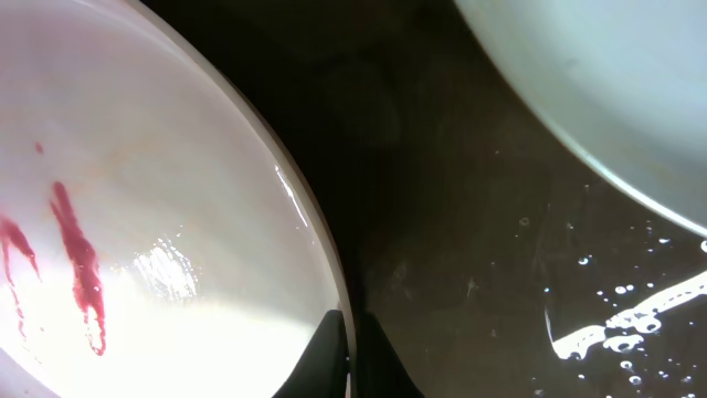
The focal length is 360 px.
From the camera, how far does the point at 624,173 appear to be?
7.4 cm

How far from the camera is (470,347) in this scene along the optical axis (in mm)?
99

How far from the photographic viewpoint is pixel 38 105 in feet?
0.31

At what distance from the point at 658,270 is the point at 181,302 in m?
0.13

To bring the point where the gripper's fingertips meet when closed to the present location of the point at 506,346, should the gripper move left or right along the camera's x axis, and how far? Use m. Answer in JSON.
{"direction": "right", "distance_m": 0.042}

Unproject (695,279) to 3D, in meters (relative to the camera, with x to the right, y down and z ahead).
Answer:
(0.078, 0.018, 0.080)

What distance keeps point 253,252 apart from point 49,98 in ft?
0.22

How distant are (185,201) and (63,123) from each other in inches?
1.52

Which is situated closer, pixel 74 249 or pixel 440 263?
pixel 440 263

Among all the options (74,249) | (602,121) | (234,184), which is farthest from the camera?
(74,249)

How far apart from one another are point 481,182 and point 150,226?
0.296 feet

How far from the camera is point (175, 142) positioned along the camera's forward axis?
0.09 m

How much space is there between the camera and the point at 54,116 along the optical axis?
95mm

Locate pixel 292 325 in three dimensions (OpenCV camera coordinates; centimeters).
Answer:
(-1.7, 3.7, 10.3)

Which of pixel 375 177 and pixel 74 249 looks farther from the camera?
pixel 74 249

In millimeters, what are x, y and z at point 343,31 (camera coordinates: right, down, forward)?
(-2, -36, 78)

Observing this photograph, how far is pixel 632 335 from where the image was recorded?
3.44 inches

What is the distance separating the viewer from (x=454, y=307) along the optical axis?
0.314 ft

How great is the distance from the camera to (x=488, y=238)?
0.286 feet

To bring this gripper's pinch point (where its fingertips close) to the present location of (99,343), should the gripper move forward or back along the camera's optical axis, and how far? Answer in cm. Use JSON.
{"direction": "forward", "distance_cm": 3.3}

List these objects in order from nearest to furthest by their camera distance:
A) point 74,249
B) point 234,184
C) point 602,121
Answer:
point 602,121 → point 234,184 → point 74,249

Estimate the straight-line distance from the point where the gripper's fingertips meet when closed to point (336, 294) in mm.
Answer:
10

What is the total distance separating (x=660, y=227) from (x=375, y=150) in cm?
6.5

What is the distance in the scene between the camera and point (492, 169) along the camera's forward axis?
8.2cm

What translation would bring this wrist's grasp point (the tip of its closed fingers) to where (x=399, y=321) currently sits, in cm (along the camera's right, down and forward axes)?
(1.4, 0.0, 0.6)

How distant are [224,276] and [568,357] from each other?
0.10 m
